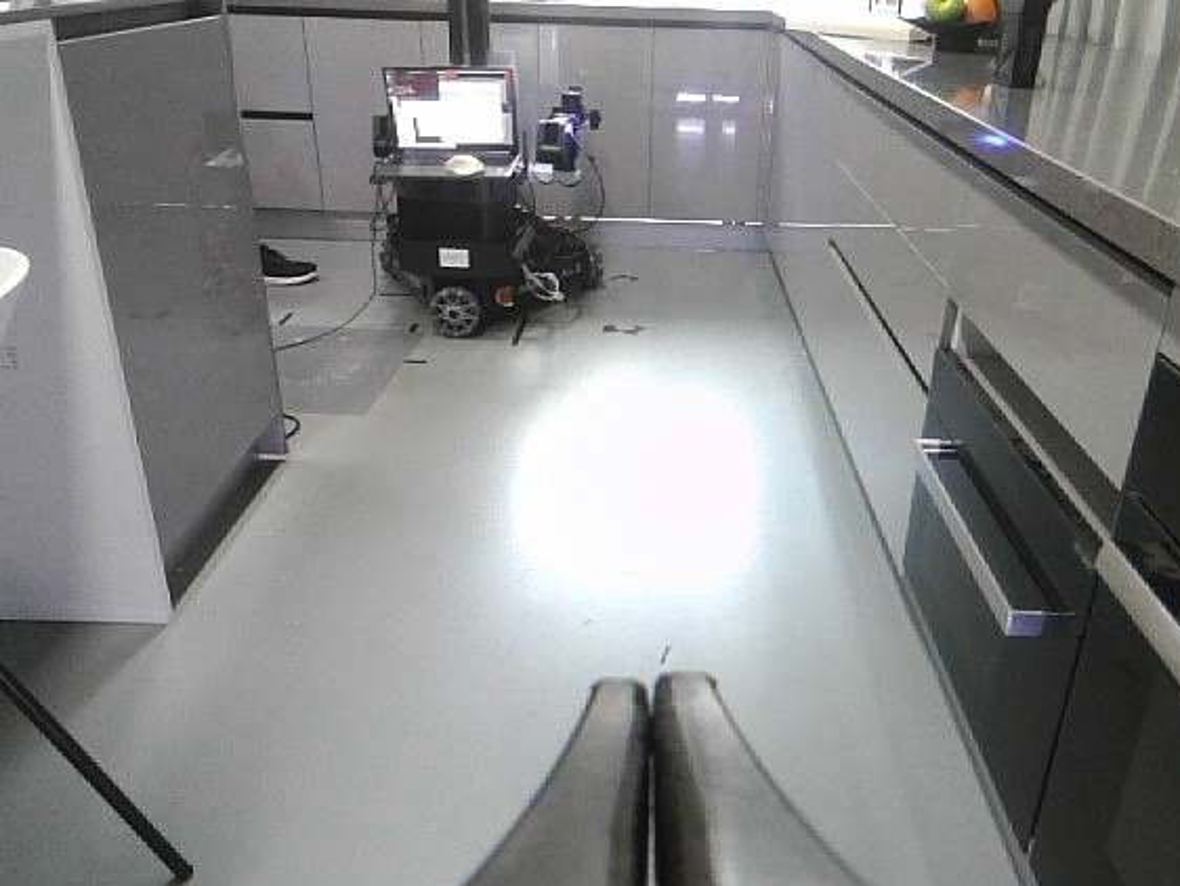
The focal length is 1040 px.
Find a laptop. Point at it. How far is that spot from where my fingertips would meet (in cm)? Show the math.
Where the fingertips would meet: pixel (648, 716), depth ≈ 12.0 cm
Laptop: pixel (450, 110), depth ≈ 288.4 cm
Ahead = object depth - fingertip depth = 288.4 - 12.0 = 276.4 cm
Right of the fingertips ≈ -54.3 cm
Down from the fingertips ≈ -99.3 cm
Straight-line distance = √(ahead² + right² + down²) = √(276.4² + (-54.3)² + (-99.3)²) = 298.7 cm
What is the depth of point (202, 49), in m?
1.761
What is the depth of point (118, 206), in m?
1.495
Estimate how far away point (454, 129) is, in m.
2.915
